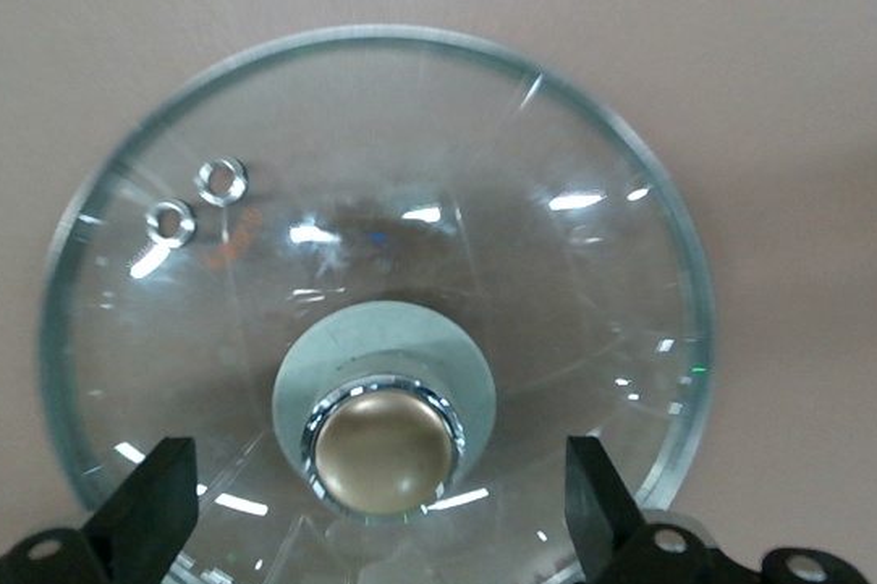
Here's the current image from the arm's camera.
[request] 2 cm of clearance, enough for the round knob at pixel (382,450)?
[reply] No
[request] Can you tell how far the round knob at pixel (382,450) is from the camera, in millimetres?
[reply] 172 mm.
